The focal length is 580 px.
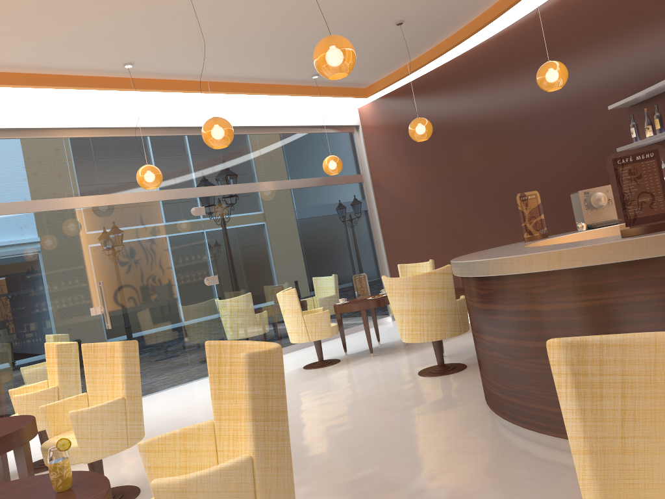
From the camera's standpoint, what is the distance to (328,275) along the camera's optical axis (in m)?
9.41

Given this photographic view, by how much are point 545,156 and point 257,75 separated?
4024mm

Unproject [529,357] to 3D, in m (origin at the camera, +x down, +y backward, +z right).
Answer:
(0.60, -3.21, 1.10)

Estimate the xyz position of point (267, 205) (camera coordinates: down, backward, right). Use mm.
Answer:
(-675, -8872, -995)

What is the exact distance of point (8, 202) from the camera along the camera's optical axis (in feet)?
22.0

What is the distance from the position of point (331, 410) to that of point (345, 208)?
5.32m

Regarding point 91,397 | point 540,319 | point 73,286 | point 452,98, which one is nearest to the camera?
point 540,319

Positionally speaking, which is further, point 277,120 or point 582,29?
point 277,120

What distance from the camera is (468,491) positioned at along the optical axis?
9.45ft

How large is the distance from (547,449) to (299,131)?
7.14 meters

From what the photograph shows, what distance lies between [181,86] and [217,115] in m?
0.87

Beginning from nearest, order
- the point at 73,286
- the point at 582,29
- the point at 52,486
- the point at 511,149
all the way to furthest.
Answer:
the point at 52,486
the point at 582,29
the point at 73,286
the point at 511,149

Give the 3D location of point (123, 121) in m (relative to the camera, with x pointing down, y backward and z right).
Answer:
(-1.69, -7.57, -2.75)

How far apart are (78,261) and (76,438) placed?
4115mm

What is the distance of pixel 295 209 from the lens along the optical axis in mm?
9178

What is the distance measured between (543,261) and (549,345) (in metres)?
1.87

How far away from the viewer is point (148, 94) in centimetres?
763

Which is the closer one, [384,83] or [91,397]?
[91,397]

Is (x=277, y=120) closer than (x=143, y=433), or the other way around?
(x=143, y=433)

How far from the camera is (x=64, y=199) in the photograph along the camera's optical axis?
708 centimetres

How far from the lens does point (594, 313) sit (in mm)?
2844

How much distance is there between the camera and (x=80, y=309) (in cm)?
704

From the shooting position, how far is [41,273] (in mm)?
6824
